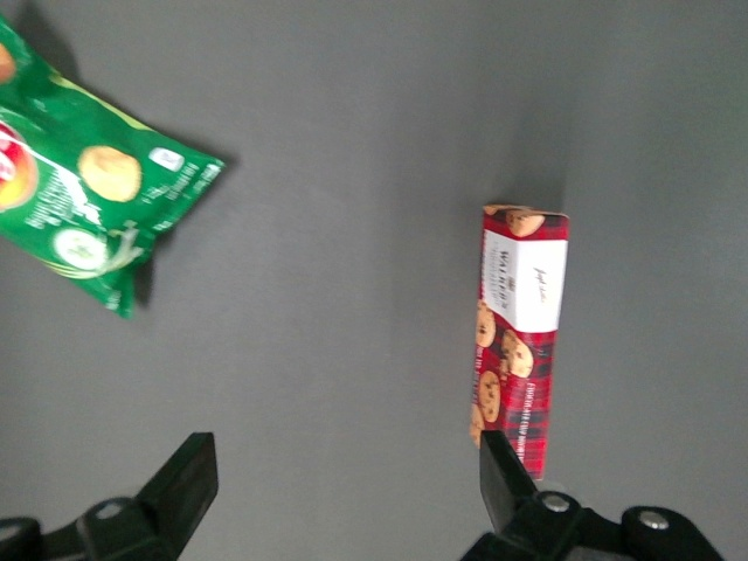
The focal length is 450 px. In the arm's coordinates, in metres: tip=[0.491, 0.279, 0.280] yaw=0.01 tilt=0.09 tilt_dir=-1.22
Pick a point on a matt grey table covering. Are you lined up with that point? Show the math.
Matt grey table covering: pixel (351, 177)
Where the gripper would land: (354, 270)
Offset right in the picture ≈ -0.001 m
Offset up in the picture ≈ 0.086 m
Picture right, in the arm's axes = (cos(yaw), sin(yaw)) = (cos(0.01), sin(0.01)) = (1.000, 0.010)
Picture up, in the arm's axes = (-sin(yaw), cos(yaw)) = (-0.010, 1.000)
Move = offset right × picture right + offset up × picture up = -0.001 × (1.000, 0.010) + 0.086 × (-0.010, 1.000) = (-0.002, 0.086) m
Target = tip + move = (0.491, 0.279) + (-0.002, 0.086) = (0.489, 0.365) m
Length of the move = √((-0.002)² + 0.086²) = 0.086 m
Lined up (within 0.02 m)? 0.086 ≥ 0.02, so no
